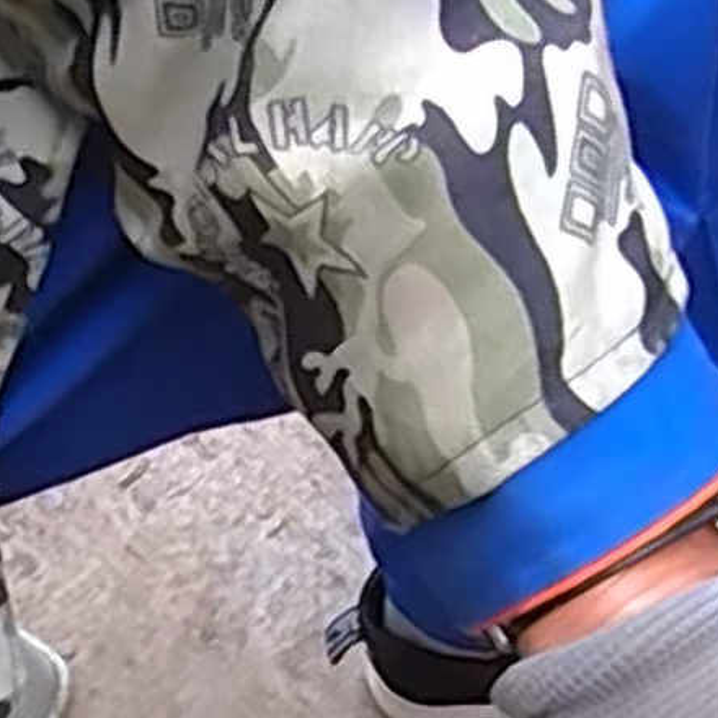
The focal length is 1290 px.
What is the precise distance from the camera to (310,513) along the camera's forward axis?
781 mm

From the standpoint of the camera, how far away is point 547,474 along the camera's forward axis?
0.241 meters

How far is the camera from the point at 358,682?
720mm

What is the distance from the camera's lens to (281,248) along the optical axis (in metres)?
0.260

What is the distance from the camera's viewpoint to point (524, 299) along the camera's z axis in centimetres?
24.4

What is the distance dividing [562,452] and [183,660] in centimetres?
54.3

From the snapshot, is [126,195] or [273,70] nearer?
[273,70]

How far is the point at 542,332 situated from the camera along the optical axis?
0.796ft

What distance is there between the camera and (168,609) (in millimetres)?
759

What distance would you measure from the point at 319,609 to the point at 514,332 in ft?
1.759

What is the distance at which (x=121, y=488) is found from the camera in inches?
31.48

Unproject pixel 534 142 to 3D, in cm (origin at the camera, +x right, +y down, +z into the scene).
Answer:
(3.4, -4.1, 24.7)

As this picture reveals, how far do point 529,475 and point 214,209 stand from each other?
84 millimetres

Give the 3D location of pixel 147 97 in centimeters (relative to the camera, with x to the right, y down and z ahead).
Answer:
(-4.3, -5.4, 27.0)

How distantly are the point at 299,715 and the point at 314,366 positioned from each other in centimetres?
48.9

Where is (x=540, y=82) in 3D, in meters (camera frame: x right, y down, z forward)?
(0.035, -0.053, 0.250)

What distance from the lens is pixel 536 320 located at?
0.243m

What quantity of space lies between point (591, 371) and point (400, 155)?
5.5cm

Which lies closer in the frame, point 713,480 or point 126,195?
point 713,480

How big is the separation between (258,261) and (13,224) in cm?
8.7
